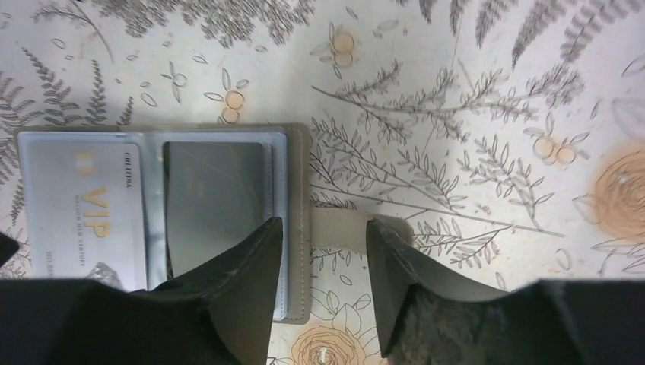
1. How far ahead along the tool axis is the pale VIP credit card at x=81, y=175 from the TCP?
0.03 m
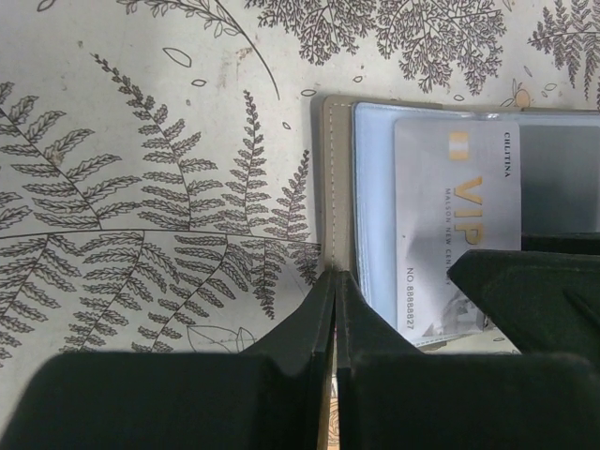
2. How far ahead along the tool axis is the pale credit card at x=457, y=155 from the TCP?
0.04 m
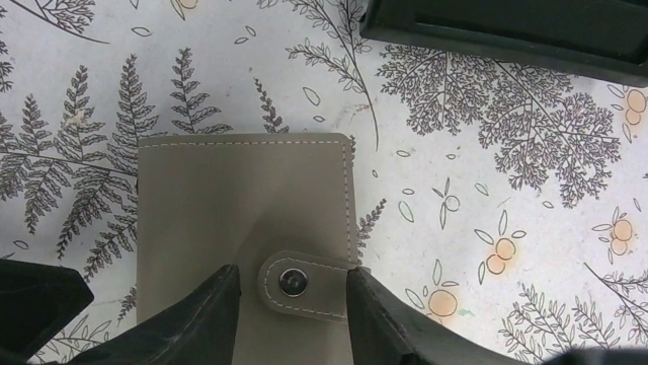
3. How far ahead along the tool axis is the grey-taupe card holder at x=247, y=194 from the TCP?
0.02 m
